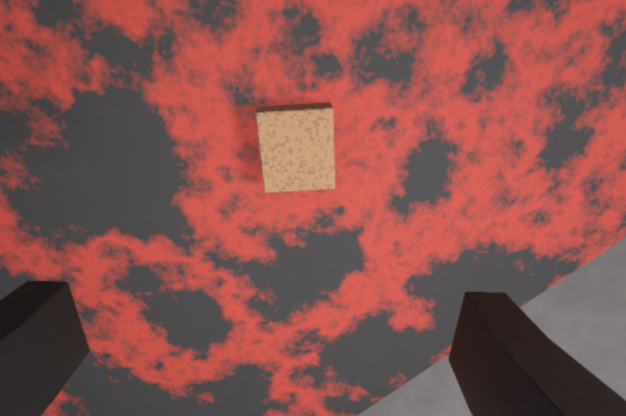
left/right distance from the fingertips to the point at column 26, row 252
Left by 25.5 centimeters
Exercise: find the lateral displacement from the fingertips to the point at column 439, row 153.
Right by 11.8 centimeters
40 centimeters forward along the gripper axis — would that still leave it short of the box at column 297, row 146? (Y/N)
N
